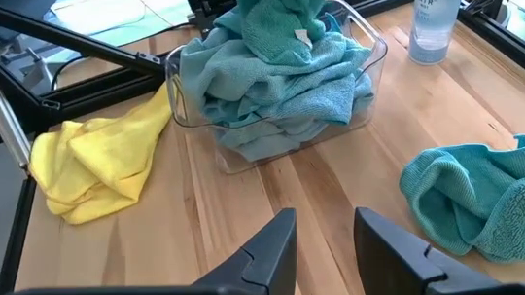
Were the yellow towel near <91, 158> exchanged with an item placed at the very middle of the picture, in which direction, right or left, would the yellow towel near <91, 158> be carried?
right

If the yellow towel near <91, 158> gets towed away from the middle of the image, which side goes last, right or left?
right

